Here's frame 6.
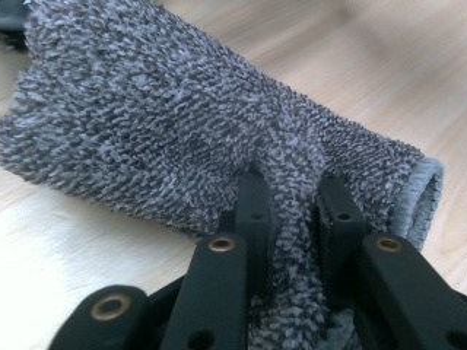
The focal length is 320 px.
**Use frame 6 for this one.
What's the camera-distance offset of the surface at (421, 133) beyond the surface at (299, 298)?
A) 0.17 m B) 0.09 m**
B)

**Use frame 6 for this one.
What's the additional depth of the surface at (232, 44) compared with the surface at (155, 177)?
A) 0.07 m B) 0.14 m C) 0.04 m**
A)

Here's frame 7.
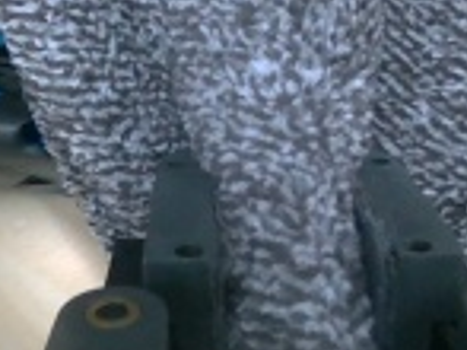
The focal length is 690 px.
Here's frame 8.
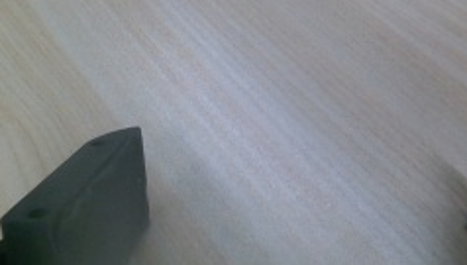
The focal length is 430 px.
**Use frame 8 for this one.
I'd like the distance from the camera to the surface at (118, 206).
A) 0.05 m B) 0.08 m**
B)

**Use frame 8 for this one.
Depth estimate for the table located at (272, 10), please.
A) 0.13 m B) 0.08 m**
A)

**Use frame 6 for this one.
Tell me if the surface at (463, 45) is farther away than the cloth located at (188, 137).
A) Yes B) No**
A)

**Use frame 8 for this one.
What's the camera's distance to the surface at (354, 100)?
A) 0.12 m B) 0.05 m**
A)

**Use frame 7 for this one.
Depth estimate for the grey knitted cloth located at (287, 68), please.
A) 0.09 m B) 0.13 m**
A)

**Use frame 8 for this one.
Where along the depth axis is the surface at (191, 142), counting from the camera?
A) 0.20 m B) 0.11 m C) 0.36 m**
B)

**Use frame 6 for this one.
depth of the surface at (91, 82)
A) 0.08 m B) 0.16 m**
A)

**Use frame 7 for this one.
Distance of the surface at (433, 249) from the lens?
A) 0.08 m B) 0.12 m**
A)

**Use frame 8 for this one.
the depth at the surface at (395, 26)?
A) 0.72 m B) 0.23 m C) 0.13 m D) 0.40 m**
C)

